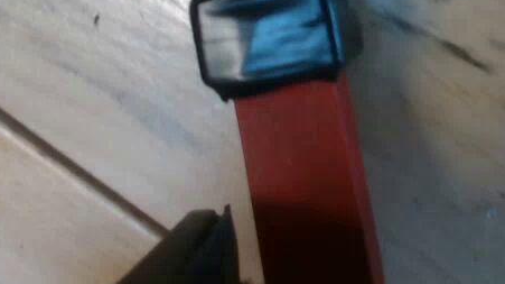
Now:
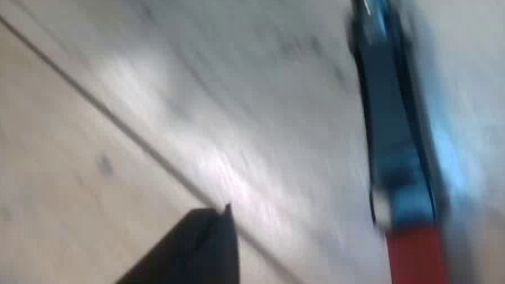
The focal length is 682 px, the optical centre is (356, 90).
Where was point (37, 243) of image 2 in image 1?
out of view
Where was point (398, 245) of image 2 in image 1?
[263, 132]
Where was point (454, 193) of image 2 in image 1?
[381, 18]
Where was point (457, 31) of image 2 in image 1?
out of view
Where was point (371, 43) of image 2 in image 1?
out of view
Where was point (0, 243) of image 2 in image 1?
out of view
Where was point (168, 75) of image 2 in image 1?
out of view
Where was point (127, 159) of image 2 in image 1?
out of view
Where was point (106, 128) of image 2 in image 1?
out of view
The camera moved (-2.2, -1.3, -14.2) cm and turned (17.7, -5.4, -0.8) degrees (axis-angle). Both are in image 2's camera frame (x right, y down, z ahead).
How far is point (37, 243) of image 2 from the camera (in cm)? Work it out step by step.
Match in image 1: out of view, so can't triangulate
Depth by eye ≈ 31.3 cm
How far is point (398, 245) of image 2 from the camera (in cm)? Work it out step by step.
Match in image 1: (263, 132)
Lens distortion: small
With the camera's turn undone = (263, 132) rotated by (-17.7, 5.4, 0.8) degrees = (322, 353)
Disparity in y = 353 - 245 = 108 px
Pixels from centre = 353 - 90 = 263 px
Depth = (focal length · move down - pixels from centre · move ahead) / disparity = (682 · (-1.3) - 263 · (-14.2)) / 108 = (-886.6 - (-3734.6)) / 108 = 2848 / 108 = 26.4 cm
